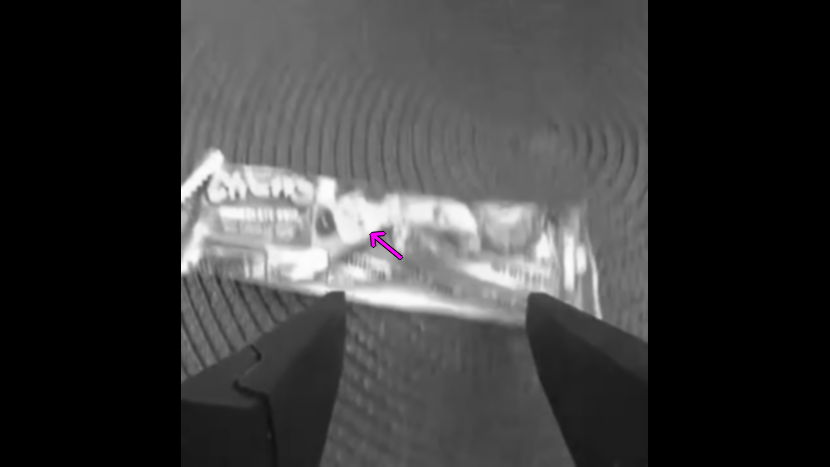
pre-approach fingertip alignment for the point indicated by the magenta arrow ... left 0.018 meters, up 0.014 meters
